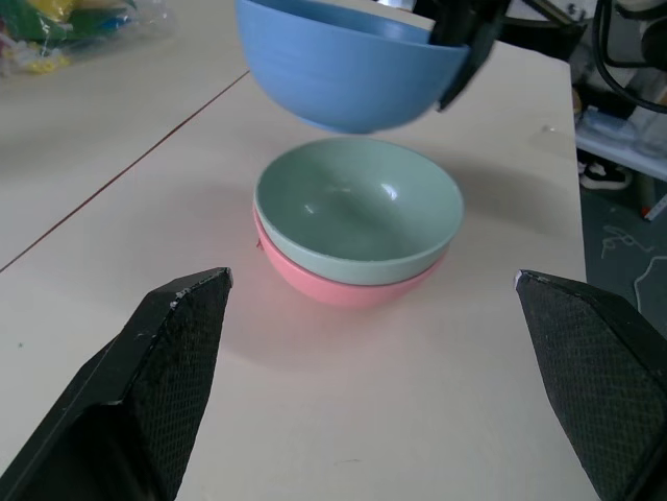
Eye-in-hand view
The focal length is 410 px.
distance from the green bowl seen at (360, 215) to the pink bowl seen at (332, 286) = 9.8 cm
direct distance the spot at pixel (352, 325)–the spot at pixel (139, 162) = 22.2 cm
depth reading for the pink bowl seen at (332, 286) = 23.3 cm
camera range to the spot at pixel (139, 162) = 33.6 cm
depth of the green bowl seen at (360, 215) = 31.7 cm
